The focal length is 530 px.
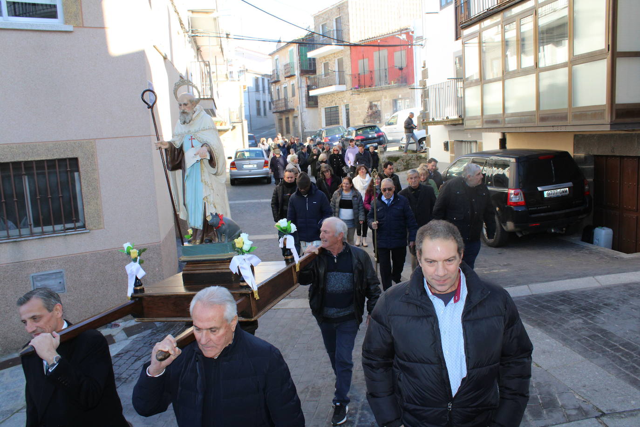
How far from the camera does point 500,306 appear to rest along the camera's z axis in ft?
9.27

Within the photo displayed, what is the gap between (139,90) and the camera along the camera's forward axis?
24.8ft

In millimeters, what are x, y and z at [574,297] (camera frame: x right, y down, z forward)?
(3459, 1143, 7168)

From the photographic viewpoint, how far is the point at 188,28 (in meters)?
18.8

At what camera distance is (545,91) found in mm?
11727

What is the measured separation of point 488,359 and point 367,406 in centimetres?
232

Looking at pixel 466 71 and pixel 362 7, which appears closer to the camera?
pixel 466 71

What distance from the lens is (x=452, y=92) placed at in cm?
1877

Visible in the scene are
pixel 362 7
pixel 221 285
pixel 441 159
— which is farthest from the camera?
pixel 362 7

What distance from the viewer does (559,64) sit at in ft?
36.6

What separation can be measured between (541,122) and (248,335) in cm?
1088

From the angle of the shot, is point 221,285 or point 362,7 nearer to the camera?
point 221,285

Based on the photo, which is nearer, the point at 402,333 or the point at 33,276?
the point at 402,333

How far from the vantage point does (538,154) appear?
10445mm

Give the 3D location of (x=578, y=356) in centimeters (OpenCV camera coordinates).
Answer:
(265, 146, 541)

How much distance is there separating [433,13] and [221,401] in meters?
20.1

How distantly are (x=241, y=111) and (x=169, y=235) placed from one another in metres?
33.2

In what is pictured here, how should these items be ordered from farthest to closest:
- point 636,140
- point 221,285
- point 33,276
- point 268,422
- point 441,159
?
point 441,159, point 636,140, point 33,276, point 221,285, point 268,422

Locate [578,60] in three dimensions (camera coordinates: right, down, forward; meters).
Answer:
(5.17, -3.05, 10.55)

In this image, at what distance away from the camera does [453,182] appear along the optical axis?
723 cm

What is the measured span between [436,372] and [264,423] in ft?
3.06

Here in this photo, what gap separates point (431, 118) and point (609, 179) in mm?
9683

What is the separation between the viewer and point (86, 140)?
7.31m
